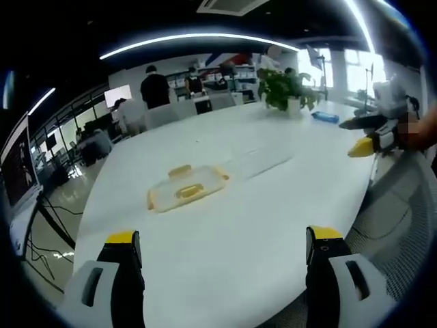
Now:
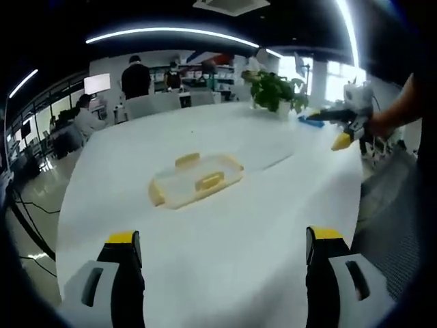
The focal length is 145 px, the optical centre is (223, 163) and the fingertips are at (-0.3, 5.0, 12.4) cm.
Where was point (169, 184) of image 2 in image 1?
[161, 193]
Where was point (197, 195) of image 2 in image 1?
[180, 202]
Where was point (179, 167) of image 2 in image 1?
[173, 178]
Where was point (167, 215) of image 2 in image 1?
[156, 218]
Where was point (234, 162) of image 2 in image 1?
[219, 172]
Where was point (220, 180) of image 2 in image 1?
[199, 190]
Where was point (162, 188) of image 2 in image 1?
[153, 197]
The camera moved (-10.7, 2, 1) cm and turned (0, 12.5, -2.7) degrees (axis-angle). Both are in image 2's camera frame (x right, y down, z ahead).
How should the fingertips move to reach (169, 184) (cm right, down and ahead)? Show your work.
Same point in image 1: (161, 193)
Lens distortion: small
Corrected for the turn = (161, 193) rotated by (0, -12.5, 2.7) degrees = (117, 193)
Parallax in x = 117 − 169 = -52 px
Pixels from centre = 117 − 223 = -106 px
Depth = (focal length × move right − pixels from centre × move ahead) ÷ parallax = (145 × (-10.7) − (-106) × 1) ÷ (-52) = (-1551.5 − (-106)) ÷ (-52) = -1445.5 ÷ (-52) = 27.8 cm
Right of the camera ≈ -10.9 cm
Down from the camera ≈ 4.2 cm
From the fingertips = (right, down, depth) − fingertips = (-10.9, 4.2, 27.8) − (-0.3, 5.0, 12.4) = (-10.6, -0.8, 15.4) cm
Is that point where the fingertips would close? no
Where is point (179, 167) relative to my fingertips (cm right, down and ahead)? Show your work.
Same point in image 1: (173, 178)
Lens distortion: small
Corrected for the turn = (173, 178) rotated by (0, -12.5, 2.7) degrees = (133, 176)
Parallax in x = 133 − 179 = -46 px
Pixels from centre = 133 − 223 = -90 px
Depth = (focal length × move right − pixels from centre × move ahead) ÷ parallax = (145 × (-10.7) − (-90) × 1) ÷ (-46) = (-1551.5 − (-90)) ÷ (-46) = -1461.5 ÷ (-46) = 31.8 cm
Right of the camera = (x − centre x) × depth ÷ focal length = (179 − 223) × 31.8 ÷ 145 = -9.6 cm
Down from the camera = (y − centre y) × depth ÷ focal length = (167 − 163) × 31.8 ÷ 145 = 0.9 cm
From the fingertips = (right, down, depth) − fingertips = (-9.6, 0.9, 31.8) − (-0.3, 5.0, 12.4) = (-9.3, -4.1, 19.4) cm
Is that point where the fingertips would close? no
